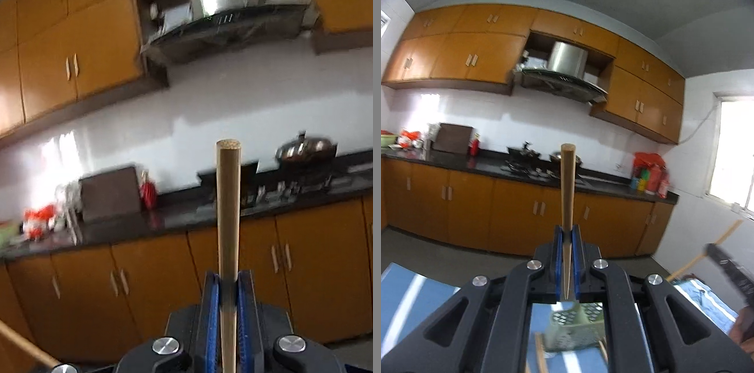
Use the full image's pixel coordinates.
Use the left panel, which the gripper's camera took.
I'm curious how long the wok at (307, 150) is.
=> approximately 0.30 metres
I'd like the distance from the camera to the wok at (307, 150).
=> approximately 1.51 metres
